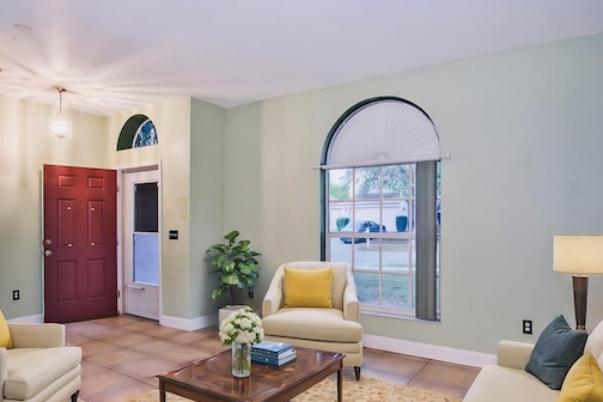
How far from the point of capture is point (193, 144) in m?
5.27

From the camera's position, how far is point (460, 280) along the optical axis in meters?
3.99

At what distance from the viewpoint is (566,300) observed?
3.54 metres

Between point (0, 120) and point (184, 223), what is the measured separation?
2.47m

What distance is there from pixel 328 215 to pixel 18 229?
3.80 m

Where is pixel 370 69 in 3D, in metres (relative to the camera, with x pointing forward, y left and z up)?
(4.35, -0.69, 1.31)

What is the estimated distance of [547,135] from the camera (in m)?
3.65

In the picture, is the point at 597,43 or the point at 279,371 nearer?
the point at 279,371

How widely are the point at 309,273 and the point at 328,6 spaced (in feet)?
7.67

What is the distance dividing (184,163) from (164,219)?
803 millimetres

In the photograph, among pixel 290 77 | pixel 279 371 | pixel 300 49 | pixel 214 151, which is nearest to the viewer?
pixel 279 371

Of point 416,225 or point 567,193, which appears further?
point 416,225

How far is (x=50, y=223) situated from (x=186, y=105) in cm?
229

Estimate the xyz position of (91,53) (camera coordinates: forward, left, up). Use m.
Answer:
(3.83, 1.87, 1.31)

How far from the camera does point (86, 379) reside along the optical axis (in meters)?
3.45

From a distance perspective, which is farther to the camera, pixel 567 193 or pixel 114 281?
pixel 114 281

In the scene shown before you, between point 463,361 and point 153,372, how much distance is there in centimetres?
280

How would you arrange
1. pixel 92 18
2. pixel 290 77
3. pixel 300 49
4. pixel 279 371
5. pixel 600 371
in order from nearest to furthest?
1. pixel 600 371
2. pixel 279 371
3. pixel 92 18
4. pixel 300 49
5. pixel 290 77

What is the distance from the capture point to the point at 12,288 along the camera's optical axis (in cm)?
507

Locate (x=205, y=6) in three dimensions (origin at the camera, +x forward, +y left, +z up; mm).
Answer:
(3080, 685, 1376)

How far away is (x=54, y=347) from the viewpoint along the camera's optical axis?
9.30ft

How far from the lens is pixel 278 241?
5.16 meters

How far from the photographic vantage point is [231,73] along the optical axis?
4.43 m
